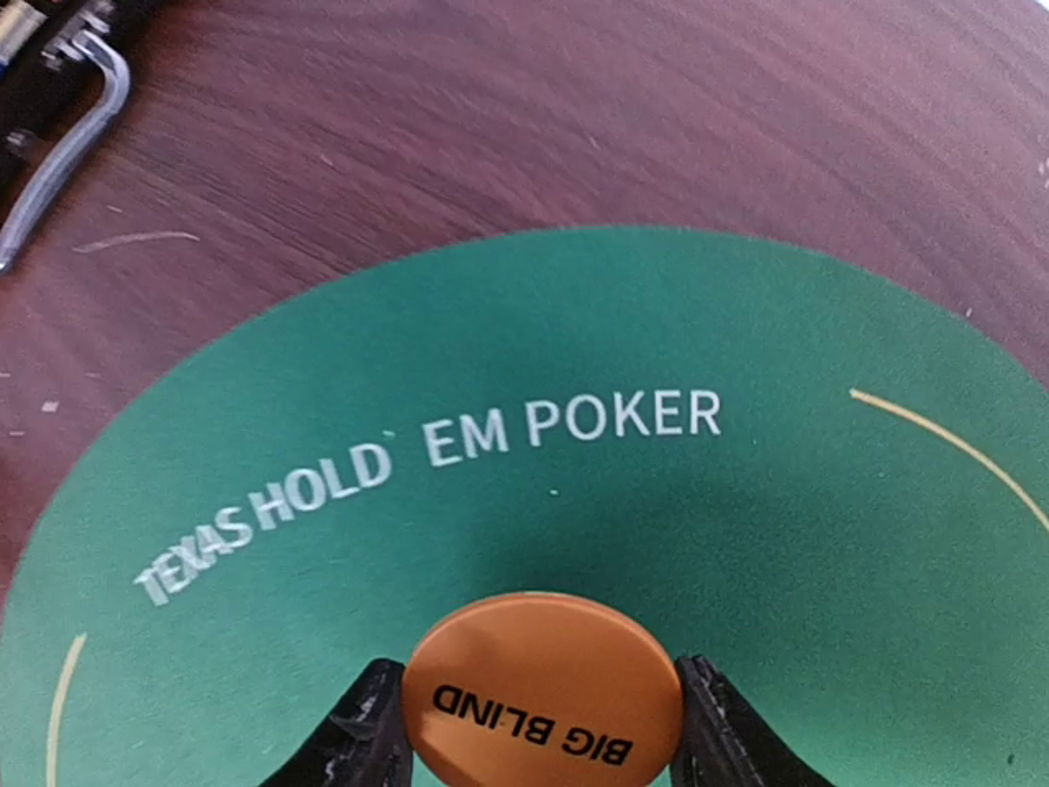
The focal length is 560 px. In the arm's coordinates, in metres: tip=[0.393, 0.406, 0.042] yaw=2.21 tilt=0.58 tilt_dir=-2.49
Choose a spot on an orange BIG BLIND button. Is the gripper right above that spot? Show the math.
Orange BIG BLIND button: at (533, 689)
Where the gripper would land: (541, 688)
Gap right in the picture ~ -0.001 m
Gap up in the picture ~ 0.004 m
Picture right, in the arm's axes = (cos(yaw), sin(yaw)) = (cos(2.21), sin(2.21)) = (-0.597, 0.803)
Picture up, in the arm's axes = (-sin(yaw), cos(yaw)) = (-0.803, -0.597)
Move = gap right * picture right + gap up * picture up = -0.001 * (-0.597, 0.803) + 0.004 * (-0.803, -0.597) = (-0.003, -0.003) m
Target = tip + move = (0.393, 0.406) + (-0.003, -0.003) = (0.390, 0.403) m
Length of the move = sqrt((-0.003)**2 + (-0.003)**2) = 0.004 m
Lined up (within 0.02 m)? 0.004 < 0.02, so yes
